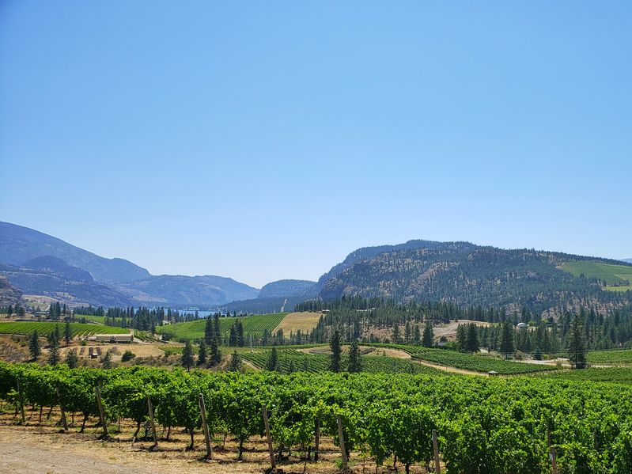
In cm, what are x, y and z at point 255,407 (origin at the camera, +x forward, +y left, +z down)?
(2026, 281, 798)

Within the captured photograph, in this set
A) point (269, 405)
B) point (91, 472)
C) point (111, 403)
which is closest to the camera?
point (91, 472)

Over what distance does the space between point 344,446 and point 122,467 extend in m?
8.78

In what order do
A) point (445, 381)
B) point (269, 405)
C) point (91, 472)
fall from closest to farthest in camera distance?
point (91, 472) → point (269, 405) → point (445, 381)

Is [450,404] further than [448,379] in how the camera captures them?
No

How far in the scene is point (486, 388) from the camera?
99.1ft

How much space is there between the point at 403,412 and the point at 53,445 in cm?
1655

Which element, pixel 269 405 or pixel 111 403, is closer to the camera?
pixel 269 405

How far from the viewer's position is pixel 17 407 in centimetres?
2888

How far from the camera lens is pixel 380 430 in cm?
1709

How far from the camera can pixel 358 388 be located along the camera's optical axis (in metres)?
27.6

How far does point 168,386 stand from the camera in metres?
23.3

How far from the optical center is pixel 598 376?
76.2 m

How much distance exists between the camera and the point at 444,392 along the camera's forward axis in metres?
26.3

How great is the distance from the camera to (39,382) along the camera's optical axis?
2672 cm

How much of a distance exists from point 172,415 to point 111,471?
552 cm

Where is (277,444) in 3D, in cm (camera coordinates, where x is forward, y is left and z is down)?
(2244, 200, 1076)

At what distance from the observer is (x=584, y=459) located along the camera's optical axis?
51.0ft

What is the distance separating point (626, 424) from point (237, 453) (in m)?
16.4

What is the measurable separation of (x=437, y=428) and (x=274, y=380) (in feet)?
43.9

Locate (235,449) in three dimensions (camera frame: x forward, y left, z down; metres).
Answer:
(20.94, 3.89, 10.31)

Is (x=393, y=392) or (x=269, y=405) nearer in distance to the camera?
(x=269, y=405)

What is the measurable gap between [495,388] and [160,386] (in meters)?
22.3
